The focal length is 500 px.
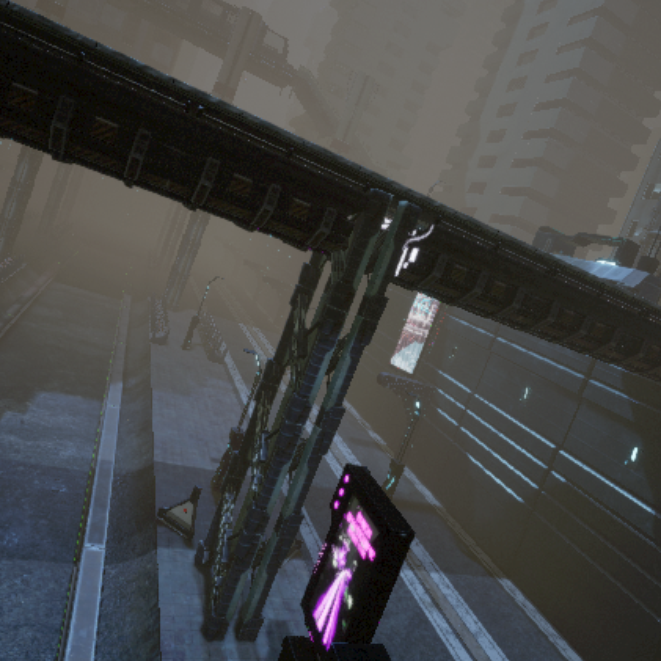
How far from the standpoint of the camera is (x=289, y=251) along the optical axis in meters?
62.1

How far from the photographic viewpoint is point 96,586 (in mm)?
14269

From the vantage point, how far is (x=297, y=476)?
13.1 metres

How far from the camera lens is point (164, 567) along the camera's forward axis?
50.2 ft

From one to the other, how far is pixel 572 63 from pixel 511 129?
817cm

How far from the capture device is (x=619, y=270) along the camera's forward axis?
21.5 metres

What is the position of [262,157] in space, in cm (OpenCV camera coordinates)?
(-135, -351, 988)

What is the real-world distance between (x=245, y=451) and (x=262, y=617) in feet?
13.9

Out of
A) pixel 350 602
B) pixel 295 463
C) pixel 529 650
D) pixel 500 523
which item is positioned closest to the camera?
pixel 350 602

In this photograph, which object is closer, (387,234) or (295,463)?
(387,234)

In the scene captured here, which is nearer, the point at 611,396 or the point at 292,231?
the point at 292,231

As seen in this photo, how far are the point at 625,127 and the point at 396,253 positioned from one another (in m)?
50.3

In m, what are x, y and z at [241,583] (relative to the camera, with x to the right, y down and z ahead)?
(-2.24, 6.30, 13.30)

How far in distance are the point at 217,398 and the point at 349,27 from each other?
60.3 metres

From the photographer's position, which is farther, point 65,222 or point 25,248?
point 65,222

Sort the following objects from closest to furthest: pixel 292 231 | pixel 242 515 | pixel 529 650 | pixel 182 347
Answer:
pixel 292 231 < pixel 242 515 < pixel 529 650 < pixel 182 347

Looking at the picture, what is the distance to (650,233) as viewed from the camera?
3222 cm

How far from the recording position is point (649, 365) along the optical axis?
16.3m

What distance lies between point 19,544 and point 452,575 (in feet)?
50.2

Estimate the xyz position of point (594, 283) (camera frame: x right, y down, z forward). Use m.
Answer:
(7.64, -1.41, 14.32)

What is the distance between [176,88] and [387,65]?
7120 centimetres

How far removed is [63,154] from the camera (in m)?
9.52

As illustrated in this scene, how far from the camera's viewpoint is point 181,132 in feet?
30.7
